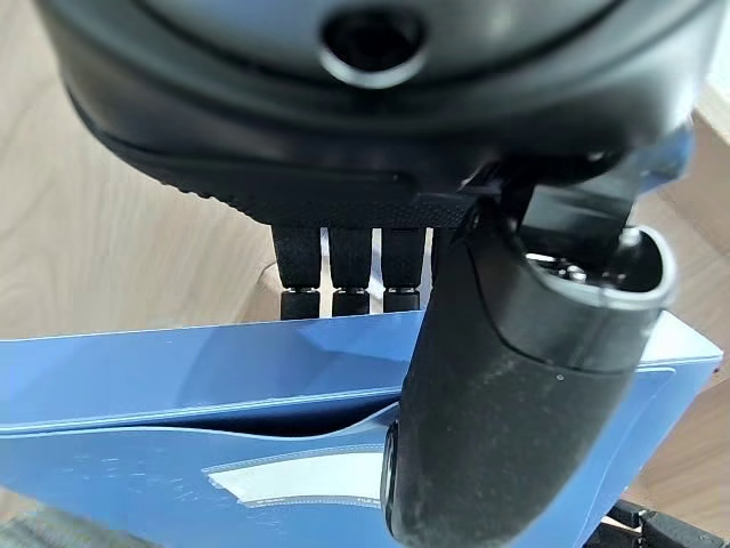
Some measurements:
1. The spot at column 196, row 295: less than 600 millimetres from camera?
yes
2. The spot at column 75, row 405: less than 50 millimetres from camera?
no
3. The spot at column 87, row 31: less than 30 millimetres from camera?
no
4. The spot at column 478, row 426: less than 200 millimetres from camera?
yes
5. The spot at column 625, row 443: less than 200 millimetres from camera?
yes
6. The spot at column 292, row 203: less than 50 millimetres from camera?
no
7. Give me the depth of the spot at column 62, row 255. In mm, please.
224 millimetres
